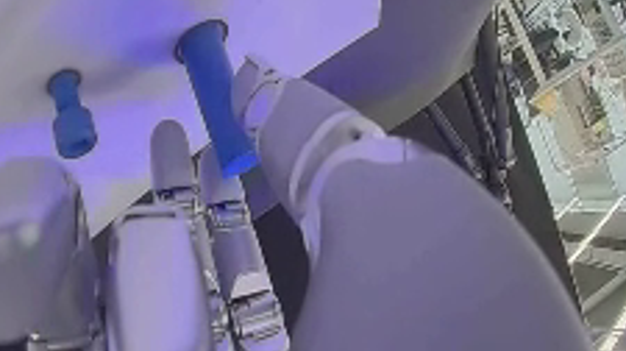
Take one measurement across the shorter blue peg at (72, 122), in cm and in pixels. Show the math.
Actual size ≈ 2.3 cm
Edges: (65, 70), (78, 158)
Apparent size = √((78 - 65)² + (158 - 70)²) = 89 px
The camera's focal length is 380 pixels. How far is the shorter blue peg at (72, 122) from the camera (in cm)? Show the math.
Distance = focal length · actual size / apparent size = 380 · 2.3 / 89 = 9.8 cm
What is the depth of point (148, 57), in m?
0.120
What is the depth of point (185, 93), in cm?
15.7
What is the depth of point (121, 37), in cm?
10.2
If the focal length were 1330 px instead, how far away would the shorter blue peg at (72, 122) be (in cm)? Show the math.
Distance = focal length · actual size / apparent size = 1330 · 2.3 / 89 = 34.4 cm
